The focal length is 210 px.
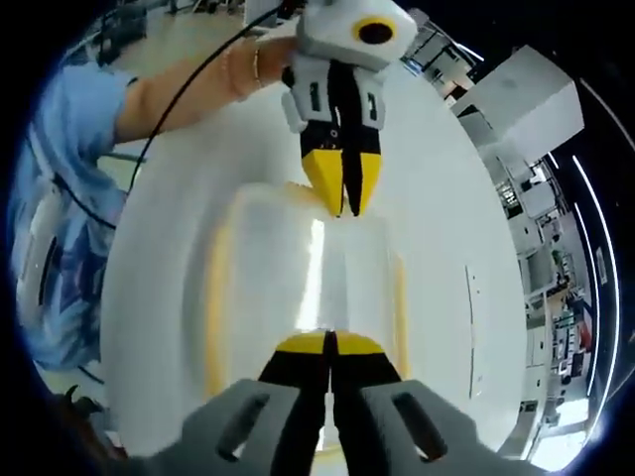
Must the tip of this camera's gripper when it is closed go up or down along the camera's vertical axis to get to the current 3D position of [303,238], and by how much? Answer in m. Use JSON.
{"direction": "up", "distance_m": 0.058}

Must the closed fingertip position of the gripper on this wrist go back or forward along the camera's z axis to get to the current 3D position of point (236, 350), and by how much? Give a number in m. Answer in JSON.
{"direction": "forward", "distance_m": 0.030}

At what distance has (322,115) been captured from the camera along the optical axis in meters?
0.123

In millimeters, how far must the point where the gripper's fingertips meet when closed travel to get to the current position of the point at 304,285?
93

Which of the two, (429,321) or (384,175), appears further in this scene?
(384,175)

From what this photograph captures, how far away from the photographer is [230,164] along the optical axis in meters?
0.219

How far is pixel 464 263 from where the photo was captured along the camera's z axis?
37.8cm

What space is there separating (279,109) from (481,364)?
0.651 meters

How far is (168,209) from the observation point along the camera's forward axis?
0.168 metres

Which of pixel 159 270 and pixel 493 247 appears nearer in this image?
pixel 159 270

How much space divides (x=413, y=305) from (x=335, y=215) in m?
0.200

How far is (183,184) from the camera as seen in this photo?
183mm

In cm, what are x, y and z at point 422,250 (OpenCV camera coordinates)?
(15.0, 1.5, 31.9)

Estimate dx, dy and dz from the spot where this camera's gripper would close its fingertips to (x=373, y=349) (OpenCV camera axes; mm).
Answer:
(9, -5, -42)

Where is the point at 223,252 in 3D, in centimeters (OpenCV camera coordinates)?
(-10.4, 1.1, 18.5)

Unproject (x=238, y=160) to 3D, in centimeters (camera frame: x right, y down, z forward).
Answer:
(-11.3, -10.0, 22.6)

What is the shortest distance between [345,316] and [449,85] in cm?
433.2

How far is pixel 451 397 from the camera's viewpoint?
247 millimetres

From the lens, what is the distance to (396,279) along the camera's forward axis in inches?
10.71

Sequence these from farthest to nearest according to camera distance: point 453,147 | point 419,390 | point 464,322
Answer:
point 453,147, point 464,322, point 419,390

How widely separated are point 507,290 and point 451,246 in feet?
1.273

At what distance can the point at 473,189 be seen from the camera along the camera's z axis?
58.1cm

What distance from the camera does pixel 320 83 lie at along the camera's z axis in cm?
11.9

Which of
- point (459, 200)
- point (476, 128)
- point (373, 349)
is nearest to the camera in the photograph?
point (373, 349)

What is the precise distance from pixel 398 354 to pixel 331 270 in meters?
0.143

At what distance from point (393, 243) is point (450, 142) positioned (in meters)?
0.665

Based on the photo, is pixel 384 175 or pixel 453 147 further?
pixel 453 147
